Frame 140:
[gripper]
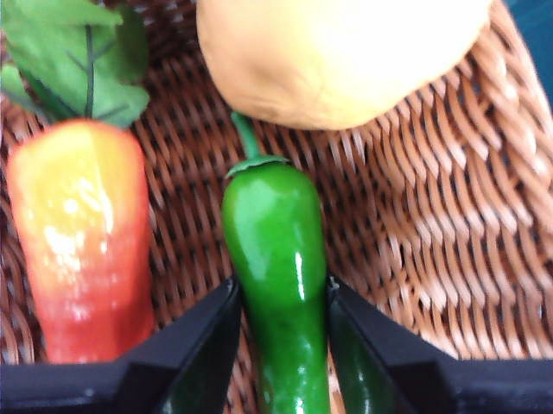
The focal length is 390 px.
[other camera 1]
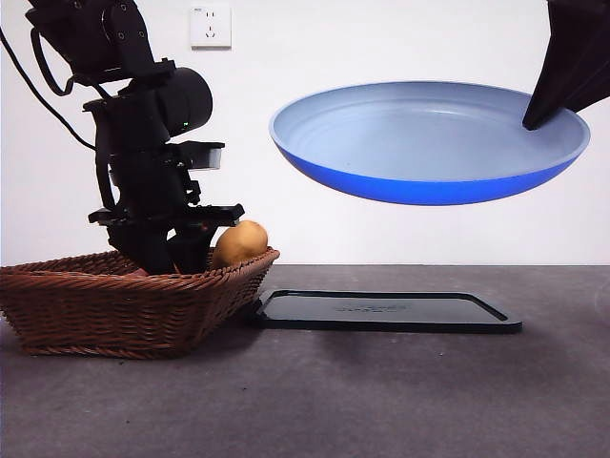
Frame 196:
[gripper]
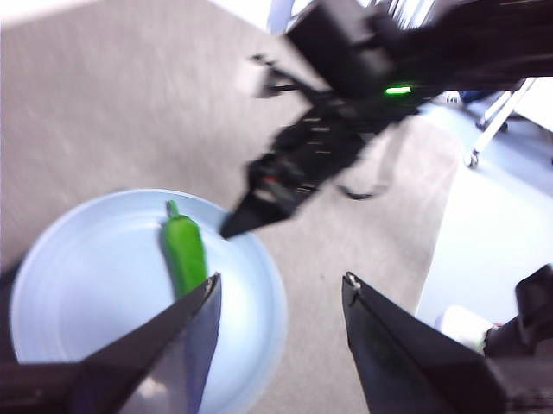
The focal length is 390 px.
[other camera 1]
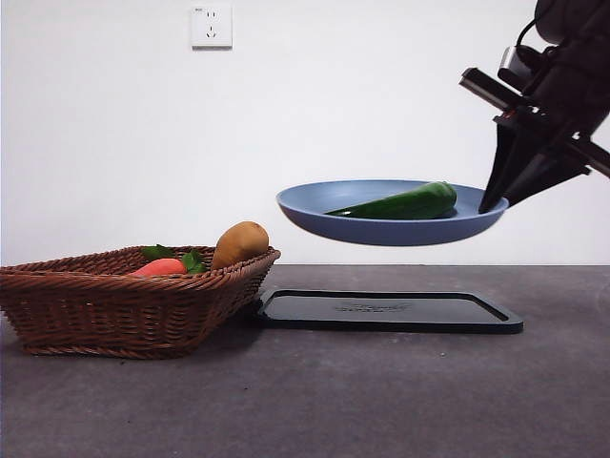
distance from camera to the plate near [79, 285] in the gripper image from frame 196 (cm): 29.7
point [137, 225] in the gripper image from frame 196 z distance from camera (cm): 34.8
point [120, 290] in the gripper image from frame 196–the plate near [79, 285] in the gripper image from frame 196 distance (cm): 3.0
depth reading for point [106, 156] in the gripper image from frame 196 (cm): 52.9
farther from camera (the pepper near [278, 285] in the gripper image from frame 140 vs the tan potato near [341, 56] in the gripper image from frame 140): pepper
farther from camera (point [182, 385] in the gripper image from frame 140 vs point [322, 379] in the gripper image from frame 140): point [322, 379] in the gripper image from frame 140
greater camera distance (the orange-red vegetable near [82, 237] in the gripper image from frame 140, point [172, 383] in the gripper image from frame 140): orange-red vegetable near [82, 237] in the gripper image from frame 140
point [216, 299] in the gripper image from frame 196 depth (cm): 11.9
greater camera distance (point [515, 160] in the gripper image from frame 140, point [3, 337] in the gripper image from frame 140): point [3, 337] in the gripper image from frame 140
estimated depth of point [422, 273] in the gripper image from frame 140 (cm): 15.0
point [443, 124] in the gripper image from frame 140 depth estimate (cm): 12.9
